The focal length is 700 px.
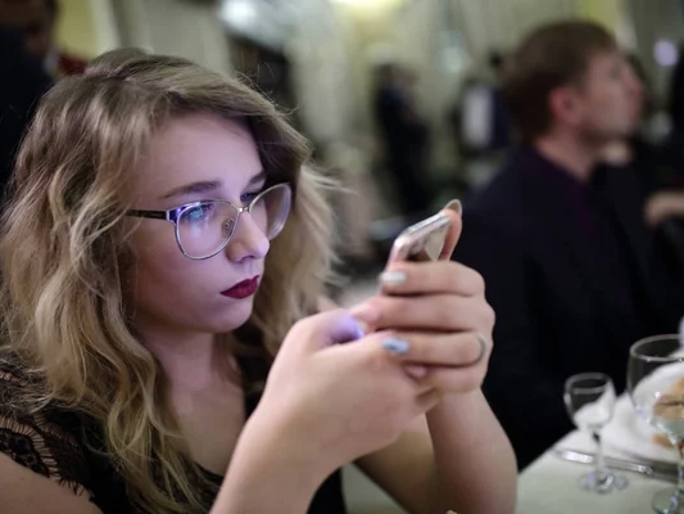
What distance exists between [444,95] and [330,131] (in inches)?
60.2

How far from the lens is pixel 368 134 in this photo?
7.09m

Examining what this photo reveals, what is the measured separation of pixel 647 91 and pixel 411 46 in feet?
11.1

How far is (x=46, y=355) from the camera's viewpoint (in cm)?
86

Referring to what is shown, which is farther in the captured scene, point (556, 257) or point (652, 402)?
point (556, 257)

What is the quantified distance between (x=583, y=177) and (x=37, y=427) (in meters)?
1.76

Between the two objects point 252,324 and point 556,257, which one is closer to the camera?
point 252,324

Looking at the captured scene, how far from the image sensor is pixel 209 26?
418 centimetres

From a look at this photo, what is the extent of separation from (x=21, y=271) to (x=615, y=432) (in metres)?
0.87

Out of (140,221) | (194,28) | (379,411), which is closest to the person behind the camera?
(379,411)

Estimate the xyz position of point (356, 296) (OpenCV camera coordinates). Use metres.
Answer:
(0.06, 0.16, 2.92)

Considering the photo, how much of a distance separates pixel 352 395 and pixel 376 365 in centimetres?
3

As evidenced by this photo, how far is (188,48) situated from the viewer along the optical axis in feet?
12.3

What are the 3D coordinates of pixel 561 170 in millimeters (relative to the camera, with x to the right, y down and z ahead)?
(641, -253, 2027)

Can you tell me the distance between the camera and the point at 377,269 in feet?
16.7

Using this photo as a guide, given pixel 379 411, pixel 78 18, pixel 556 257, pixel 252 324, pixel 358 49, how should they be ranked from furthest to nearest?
pixel 358 49
pixel 78 18
pixel 556 257
pixel 252 324
pixel 379 411

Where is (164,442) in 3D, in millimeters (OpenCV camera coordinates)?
(-231, 242, 913)

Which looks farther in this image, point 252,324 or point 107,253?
point 252,324

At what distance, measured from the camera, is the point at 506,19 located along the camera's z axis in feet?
21.6

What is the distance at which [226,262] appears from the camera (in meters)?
0.84

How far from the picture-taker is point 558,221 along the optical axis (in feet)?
6.34

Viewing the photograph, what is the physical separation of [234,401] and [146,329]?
0.20 m

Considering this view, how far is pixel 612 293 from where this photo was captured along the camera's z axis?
74.1 inches
